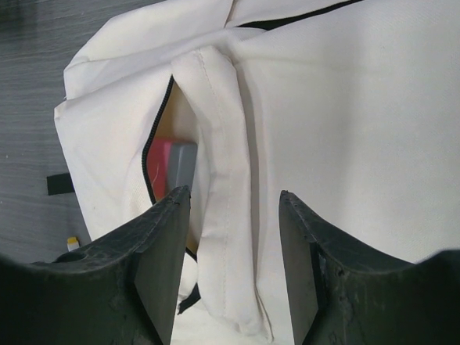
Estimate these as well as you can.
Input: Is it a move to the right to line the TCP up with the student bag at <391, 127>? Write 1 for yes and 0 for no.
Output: 1
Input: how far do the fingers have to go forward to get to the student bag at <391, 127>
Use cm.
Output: 4.9
